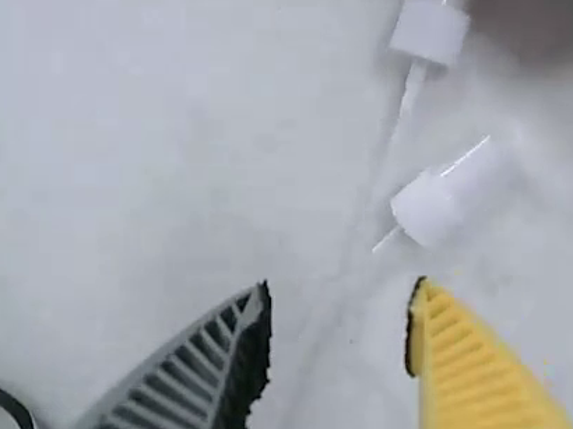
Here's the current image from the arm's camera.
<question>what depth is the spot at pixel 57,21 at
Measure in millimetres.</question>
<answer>~288 millimeters.</answer>
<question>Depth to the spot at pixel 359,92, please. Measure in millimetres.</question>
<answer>~224 millimeters.</answer>
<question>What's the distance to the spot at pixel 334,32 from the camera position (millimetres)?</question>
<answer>~225 millimeters.</answer>
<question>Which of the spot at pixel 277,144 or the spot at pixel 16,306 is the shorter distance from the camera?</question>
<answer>The spot at pixel 277,144.</answer>
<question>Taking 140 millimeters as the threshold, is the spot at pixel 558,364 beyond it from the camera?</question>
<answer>Yes.</answer>
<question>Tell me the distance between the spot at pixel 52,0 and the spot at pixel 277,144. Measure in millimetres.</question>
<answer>~129 millimeters.</answer>
